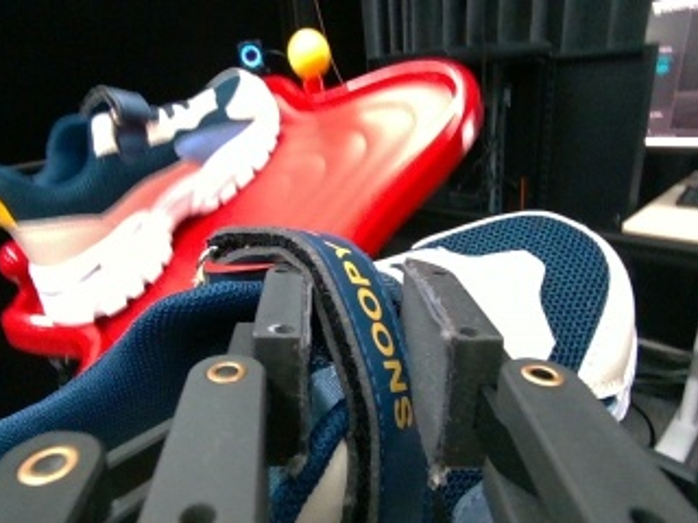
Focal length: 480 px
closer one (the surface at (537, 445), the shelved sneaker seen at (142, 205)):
The surface at (537, 445).
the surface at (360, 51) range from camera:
164.7cm.
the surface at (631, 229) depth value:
109.4cm.
